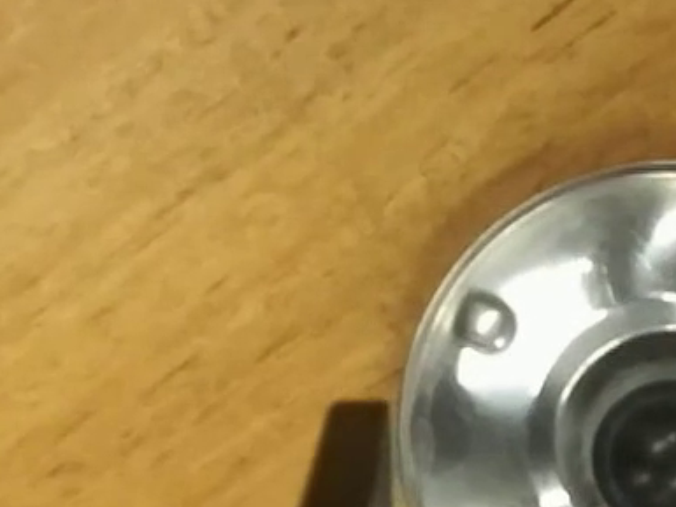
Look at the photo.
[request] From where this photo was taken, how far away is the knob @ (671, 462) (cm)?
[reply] Its depth is about 20.5 cm.
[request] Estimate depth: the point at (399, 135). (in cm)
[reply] Roughly 23.3 cm.
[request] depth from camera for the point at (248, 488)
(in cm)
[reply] About 24.2 cm.
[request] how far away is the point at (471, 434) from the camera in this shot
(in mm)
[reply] Looks like 223 mm.
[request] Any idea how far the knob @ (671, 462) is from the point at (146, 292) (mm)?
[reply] It comes to 101 mm.
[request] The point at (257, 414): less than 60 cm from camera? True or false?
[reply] True
